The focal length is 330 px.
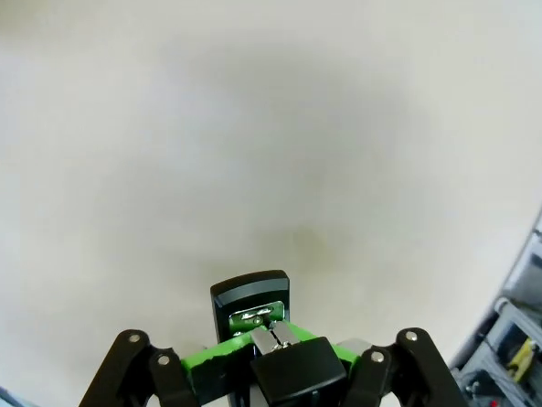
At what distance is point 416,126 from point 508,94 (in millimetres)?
86

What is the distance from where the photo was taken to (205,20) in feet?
0.520

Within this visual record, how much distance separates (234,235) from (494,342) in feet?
5.831

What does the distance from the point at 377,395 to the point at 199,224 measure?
0.473 ft

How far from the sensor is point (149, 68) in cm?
16.4

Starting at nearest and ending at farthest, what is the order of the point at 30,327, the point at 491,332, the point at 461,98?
1. the point at 461,98
2. the point at 30,327
3. the point at 491,332

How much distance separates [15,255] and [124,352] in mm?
169

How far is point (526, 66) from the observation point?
17.8 cm

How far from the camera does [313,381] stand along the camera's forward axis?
0.273ft

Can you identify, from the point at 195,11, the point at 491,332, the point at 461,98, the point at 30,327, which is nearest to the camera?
the point at 195,11

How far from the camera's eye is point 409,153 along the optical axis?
0.192m

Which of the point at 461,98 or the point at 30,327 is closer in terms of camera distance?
the point at 461,98

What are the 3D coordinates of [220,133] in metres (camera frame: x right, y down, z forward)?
(-0.028, -0.038, 0.179)

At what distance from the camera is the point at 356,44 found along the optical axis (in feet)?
0.553

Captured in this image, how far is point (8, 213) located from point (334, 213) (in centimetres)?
22.3

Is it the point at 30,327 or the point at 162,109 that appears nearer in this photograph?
the point at 162,109

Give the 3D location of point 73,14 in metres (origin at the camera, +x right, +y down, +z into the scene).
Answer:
(-0.115, -0.112, 0.147)

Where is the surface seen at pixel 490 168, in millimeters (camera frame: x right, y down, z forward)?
(157, -26, 201)

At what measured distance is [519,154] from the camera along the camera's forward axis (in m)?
0.199

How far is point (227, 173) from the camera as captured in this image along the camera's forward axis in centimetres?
18.7

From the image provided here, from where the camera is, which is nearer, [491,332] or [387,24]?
[387,24]

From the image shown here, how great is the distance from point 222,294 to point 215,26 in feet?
0.447

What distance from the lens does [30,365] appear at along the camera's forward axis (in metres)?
0.220
